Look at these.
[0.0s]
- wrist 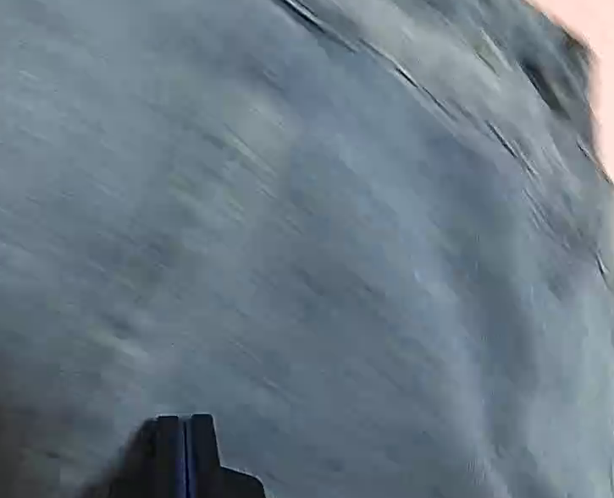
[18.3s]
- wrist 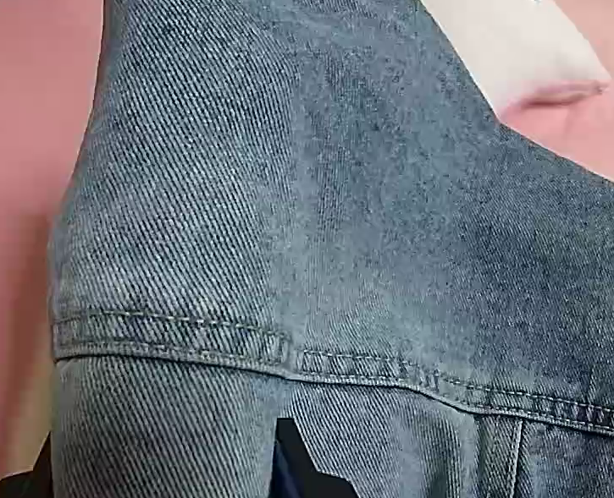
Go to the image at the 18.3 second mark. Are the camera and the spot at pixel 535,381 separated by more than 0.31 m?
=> no
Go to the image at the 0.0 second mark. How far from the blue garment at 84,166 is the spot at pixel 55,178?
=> 0.008 m
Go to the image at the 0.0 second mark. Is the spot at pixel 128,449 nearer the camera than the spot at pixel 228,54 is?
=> yes
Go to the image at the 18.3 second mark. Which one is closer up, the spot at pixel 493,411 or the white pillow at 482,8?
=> the spot at pixel 493,411
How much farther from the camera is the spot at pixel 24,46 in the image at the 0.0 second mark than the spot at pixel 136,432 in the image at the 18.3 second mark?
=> 0.025 m
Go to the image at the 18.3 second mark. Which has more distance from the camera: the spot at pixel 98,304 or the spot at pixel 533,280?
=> the spot at pixel 533,280
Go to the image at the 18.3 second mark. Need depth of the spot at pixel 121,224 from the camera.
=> 0.105 m
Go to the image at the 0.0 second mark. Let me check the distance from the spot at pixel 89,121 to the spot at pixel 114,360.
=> 0.059 m
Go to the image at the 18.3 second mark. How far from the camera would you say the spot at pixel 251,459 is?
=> 0.099 m
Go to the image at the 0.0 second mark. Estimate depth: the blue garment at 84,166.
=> 0.112 m
